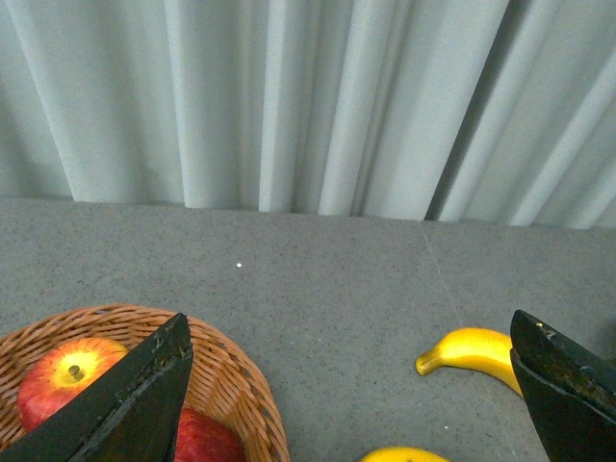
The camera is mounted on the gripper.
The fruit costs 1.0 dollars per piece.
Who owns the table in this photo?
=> I can't tell who owns the table from a photo.
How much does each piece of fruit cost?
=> 1.0 dollars
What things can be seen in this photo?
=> Basket, apples, bananas, table, curtain, gripper fingers
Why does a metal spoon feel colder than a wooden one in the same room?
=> Metal conducts heat away from your hand faster than wood does.
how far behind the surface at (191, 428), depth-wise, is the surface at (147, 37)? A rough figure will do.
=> 188 millimetres
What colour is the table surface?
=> Dark grey
